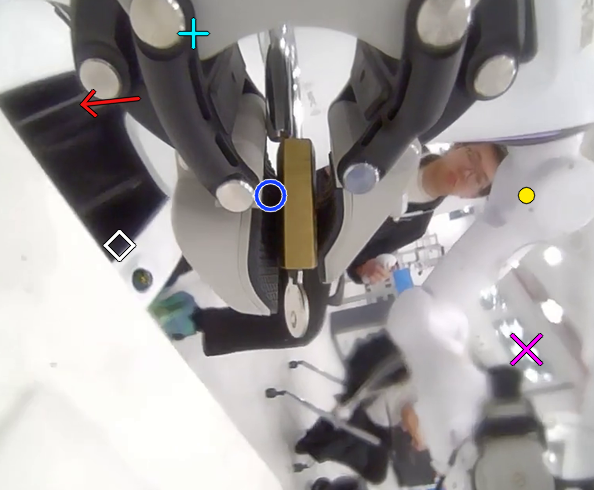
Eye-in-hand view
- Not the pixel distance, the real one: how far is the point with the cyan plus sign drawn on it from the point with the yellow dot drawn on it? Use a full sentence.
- The point with the yellow dot drawn on it lies at a distance from the point with the cyan plus sign drawn on it of about 584 millimeters.
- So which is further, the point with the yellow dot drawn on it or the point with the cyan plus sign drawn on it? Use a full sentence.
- In terms of distance to the camera, between the point with the yellow dot drawn on it and the point with the cyan plus sign drawn on it the larger belongs to the point with the yellow dot drawn on it.
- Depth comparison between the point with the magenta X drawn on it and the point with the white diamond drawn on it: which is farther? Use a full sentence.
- Out of the point with the magenta X drawn on it and the point with the white diamond drawn on it, the one further from the camera is the point with the magenta X drawn on it.
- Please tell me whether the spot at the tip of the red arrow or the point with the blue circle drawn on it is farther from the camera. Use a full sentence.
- Of the spot at the tip of the red arrow and the point with the blue circle drawn on it, the one with the larger depth is the spot at the tip of the red arrow.
